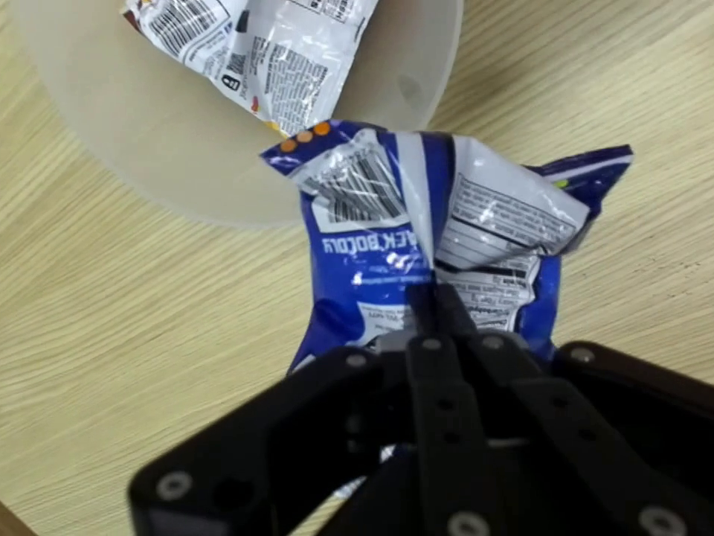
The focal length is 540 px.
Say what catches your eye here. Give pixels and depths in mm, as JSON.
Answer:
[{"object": "white printed wrapper", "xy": [298, 67], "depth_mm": 284}, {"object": "blue snack bag", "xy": [354, 246], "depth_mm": 176}]

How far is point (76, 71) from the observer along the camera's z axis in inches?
10.50

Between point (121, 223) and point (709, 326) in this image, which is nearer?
point (709, 326)

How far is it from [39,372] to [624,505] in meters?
0.526

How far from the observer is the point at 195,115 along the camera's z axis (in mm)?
335

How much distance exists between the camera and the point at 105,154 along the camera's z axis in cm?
27.3

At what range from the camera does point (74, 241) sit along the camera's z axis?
40.8 centimetres

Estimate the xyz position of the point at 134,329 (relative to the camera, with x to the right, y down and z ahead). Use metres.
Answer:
(-0.182, 0.050, 0.436)

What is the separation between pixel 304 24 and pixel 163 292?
0.768ft

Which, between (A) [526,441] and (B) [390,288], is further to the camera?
(B) [390,288]

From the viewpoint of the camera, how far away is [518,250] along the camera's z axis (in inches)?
7.09

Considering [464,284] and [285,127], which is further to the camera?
[285,127]

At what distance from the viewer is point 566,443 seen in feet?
0.283

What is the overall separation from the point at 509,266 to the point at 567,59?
6.53 inches

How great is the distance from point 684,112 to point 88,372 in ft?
1.569

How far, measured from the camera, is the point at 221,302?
1.336 feet

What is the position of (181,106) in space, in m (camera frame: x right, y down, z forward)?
(-0.110, -0.100, 0.332)

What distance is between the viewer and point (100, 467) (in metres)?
0.527
